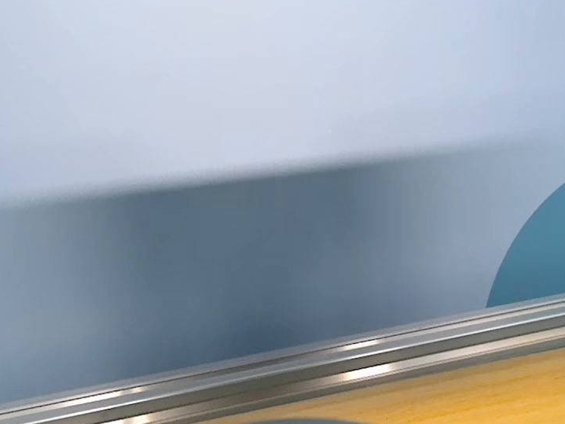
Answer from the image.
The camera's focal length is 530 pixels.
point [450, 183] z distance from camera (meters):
0.405
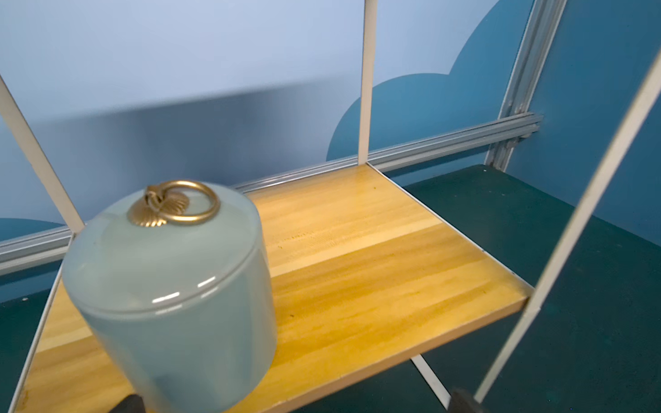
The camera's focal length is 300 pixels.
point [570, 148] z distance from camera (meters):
0.596
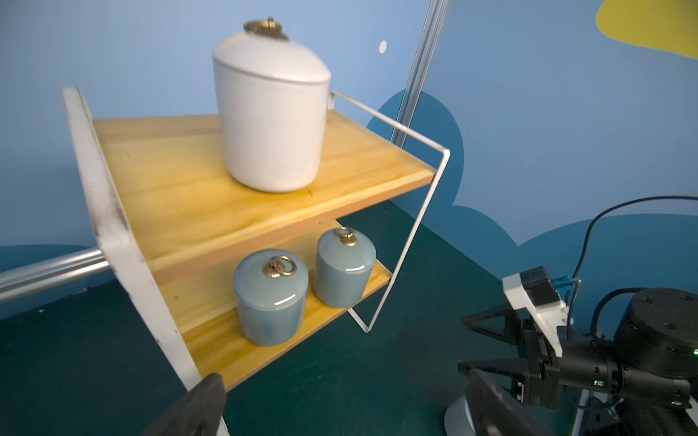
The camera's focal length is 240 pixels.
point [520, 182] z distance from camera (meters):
0.631
